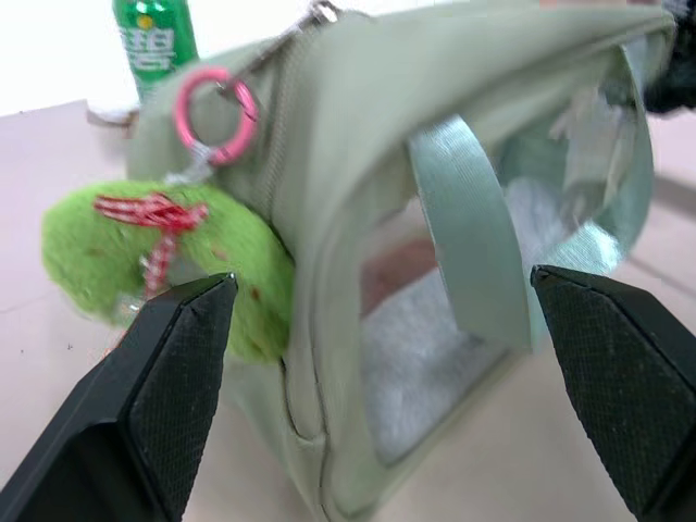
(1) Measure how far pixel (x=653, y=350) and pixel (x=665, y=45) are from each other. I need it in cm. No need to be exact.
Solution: 19 cm
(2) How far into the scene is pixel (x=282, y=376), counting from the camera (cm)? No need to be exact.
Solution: 12 cm
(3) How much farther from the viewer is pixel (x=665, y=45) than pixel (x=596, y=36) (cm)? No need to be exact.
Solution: 5 cm
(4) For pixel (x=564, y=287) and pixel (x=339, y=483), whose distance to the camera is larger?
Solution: pixel (x=339, y=483)
